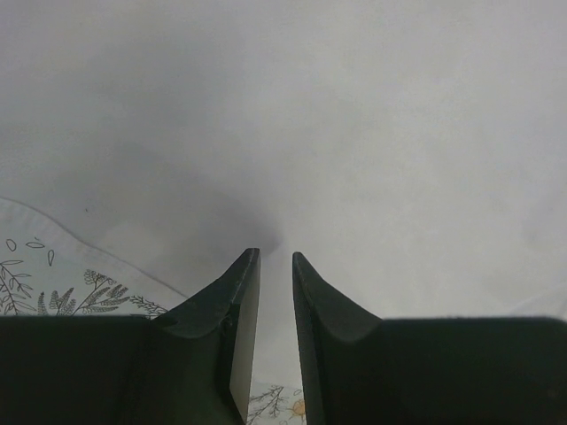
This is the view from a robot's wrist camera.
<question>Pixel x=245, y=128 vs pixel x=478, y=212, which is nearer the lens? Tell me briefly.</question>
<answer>Closer: pixel x=245, y=128</answer>
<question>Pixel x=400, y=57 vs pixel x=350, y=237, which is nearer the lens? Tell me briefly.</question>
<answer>Closer: pixel x=400, y=57</answer>
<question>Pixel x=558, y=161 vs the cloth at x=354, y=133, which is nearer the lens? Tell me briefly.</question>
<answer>Closer: the cloth at x=354, y=133</answer>
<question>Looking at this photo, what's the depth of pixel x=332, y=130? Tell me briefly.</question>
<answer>Around 5.7 in.</answer>
